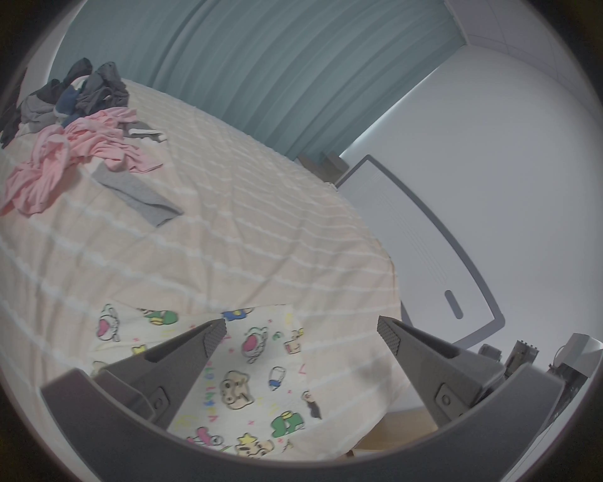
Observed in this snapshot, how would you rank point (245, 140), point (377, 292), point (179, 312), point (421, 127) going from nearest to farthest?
point (179, 312)
point (377, 292)
point (245, 140)
point (421, 127)

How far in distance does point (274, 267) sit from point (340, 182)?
4.217ft

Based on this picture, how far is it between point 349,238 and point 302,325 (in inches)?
18.11

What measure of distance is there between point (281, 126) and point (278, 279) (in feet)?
4.392

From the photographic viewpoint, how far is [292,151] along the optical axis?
1443 millimetres

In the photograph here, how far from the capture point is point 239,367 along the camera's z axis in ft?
0.579

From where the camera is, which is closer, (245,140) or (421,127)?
(245,140)

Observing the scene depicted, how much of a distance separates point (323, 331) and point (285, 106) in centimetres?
147.5

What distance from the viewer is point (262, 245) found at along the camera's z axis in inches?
16.26

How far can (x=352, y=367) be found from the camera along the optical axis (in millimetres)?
334

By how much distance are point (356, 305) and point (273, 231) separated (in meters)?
0.355

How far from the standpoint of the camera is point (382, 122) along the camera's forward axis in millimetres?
1238

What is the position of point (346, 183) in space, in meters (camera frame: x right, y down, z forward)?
(0.399, -0.518, 1.377)

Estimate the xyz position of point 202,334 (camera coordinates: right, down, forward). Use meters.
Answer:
(-0.053, 0.050, 0.071)

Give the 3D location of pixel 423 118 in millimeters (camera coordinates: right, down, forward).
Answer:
(980, -989, 910)

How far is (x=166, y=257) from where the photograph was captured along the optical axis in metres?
0.229

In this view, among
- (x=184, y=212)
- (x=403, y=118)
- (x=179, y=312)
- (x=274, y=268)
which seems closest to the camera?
(x=179, y=312)

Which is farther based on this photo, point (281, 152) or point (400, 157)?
point (281, 152)

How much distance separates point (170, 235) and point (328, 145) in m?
1.671

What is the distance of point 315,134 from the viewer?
4.478 feet

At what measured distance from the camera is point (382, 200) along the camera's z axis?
105.9cm

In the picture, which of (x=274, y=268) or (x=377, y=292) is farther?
(x=377, y=292)

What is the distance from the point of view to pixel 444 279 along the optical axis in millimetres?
641
